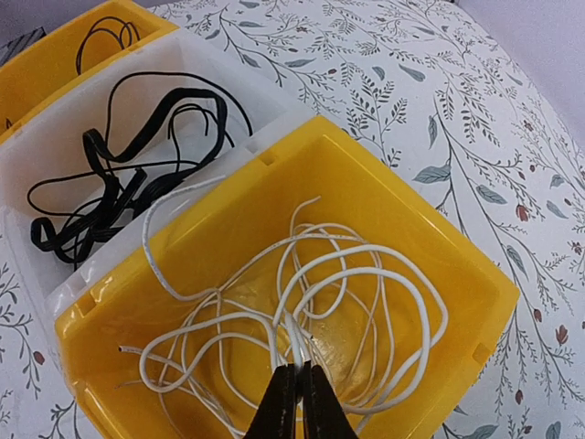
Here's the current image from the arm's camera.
[request] How far does the camera sit from the point at 297,37?
A) 16 centimeters
B) 30 centimeters
C) 8 centimeters
[reply] B)
[request] Could you figure out which of the point at 479,69 and the point at 483,326 is farther away?
A) the point at 479,69
B) the point at 483,326
[reply] A)
[request] Would the point at 509,260 be more than 10 centimeters from the camera in this shot?
A) No
B) Yes
[reply] B)
[request] Which object has the greater depth, the point at 198,308 or the point at 332,76?
A) the point at 198,308
B) the point at 332,76
[reply] B)
[request] Compute the depth of the point at 446,388 in camera coordinates.
A) 3 centimeters
B) 5 centimeters
C) 9 centimeters
[reply] C)
